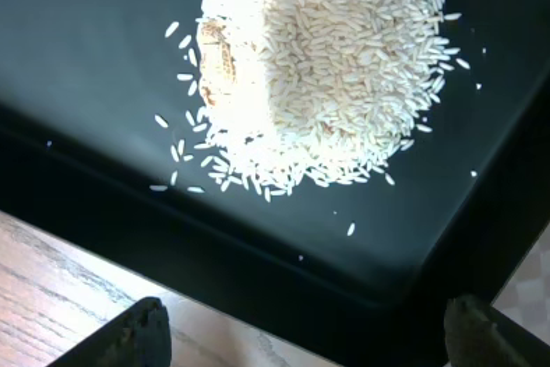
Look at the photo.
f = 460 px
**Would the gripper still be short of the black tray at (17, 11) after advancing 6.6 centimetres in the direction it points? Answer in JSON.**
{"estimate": true}

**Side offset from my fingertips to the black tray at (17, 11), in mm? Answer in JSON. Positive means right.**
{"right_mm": -109}

